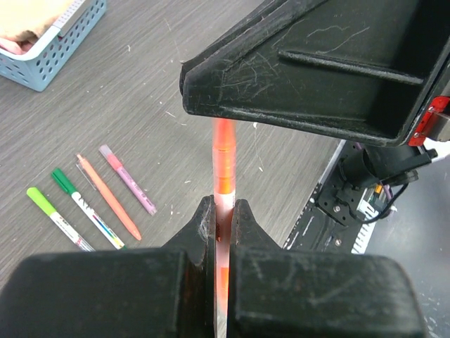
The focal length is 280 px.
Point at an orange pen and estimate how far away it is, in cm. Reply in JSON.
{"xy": [102, 186], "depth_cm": 36.4}
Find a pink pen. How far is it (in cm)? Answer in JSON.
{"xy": [105, 151], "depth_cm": 38.2}
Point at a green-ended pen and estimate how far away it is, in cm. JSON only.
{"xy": [33, 193], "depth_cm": 33.4}
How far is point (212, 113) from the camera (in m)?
0.094
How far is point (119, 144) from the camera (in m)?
0.398
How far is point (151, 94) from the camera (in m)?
0.440
